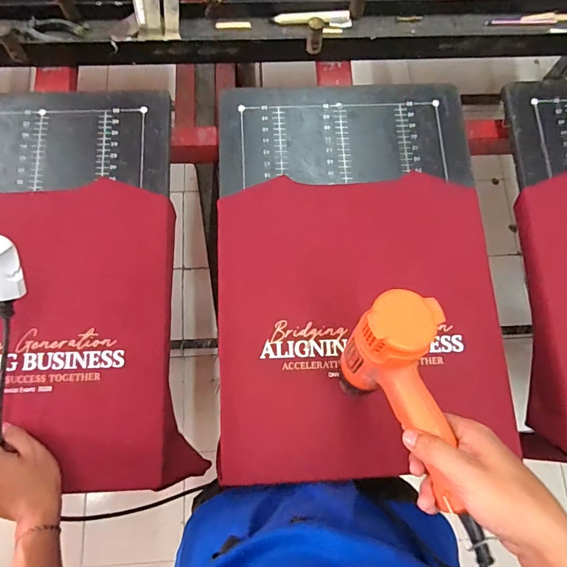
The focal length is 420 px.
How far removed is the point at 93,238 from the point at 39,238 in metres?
0.075

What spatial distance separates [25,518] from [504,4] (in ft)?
3.535

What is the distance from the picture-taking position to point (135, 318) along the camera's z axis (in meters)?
0.591

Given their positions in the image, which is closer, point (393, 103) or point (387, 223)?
point (387, 223)

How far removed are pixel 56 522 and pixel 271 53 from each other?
765 mm

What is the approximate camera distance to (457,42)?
0.712m

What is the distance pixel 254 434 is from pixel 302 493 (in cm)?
9.7

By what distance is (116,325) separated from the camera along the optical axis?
59.2 cm

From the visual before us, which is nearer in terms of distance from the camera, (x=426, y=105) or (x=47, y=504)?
(x=47, y=504)

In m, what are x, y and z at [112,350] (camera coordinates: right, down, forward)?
(-0.238, 0.094, 0.580)

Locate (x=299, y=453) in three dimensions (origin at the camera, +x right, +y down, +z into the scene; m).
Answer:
(0.022, 0.236, 0.577)

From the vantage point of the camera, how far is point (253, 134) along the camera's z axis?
67.0 cm

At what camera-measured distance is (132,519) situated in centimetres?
137.9

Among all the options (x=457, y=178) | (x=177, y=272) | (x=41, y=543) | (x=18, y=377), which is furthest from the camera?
(x=177, y=272)

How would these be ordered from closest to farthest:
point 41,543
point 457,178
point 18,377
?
1. point 41,543
2. point 18,377
3. point 457,178

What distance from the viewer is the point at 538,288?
0.642 meters

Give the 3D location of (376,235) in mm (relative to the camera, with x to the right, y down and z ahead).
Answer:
(140, -73, 624)

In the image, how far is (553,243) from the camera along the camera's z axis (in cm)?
64.8

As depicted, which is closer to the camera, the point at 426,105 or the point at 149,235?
the point at 149,235

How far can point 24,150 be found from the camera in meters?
0.655

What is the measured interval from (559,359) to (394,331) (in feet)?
1.339

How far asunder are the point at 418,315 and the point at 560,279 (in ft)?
1.332

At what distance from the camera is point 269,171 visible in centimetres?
65.5
